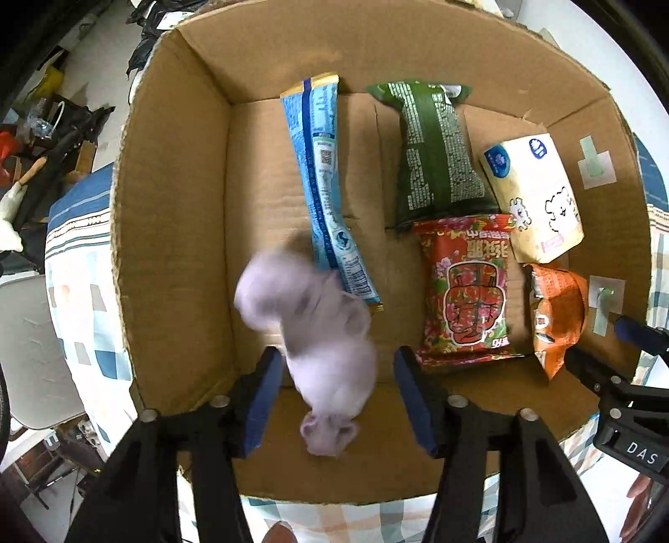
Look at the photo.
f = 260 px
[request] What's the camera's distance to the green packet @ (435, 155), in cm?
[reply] 13.4 cm
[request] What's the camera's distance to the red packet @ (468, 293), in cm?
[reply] 15.6 cm
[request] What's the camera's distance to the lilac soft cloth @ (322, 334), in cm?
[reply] 12.6 cm
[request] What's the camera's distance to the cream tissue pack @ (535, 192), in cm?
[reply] 12.8 cm
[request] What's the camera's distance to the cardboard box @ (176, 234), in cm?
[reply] 11.7 cm
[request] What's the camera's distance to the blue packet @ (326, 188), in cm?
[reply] 14.7 cm
